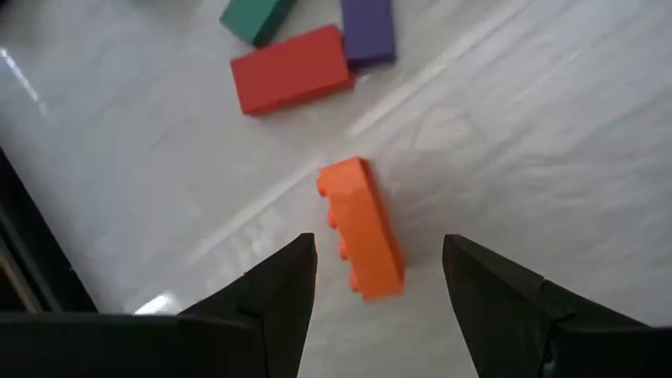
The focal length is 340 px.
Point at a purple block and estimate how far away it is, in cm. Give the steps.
Position in the image: (376, 40)
Opposite edges: (344, 34), (393, 30)
Span in pixels = sqrt((393 - 344)**2 + (34 - 30)**2) = 49 px
True span ~ 2.3 cm
Distance = focal length * true span / span in pixels = 340 * 2.3 / 49 = 16.0 cm
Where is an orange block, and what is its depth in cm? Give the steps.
Position in the image: (347, 184)
Opposite edges: (339, 163), (385, 297)
Span in pixels = sqrt((385 - 339)**2 + (297 - 163)**2) = 142 px
True span ~ 6.4 cm
Distance = focal length * true span / span in pixels = 340 * 6.4 / 142 = 15.3 cm
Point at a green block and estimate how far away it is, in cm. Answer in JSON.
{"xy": [253, 17], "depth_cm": 17.7}
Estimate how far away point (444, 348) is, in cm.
18.0
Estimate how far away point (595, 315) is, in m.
0.058
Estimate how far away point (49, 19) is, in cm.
22.3
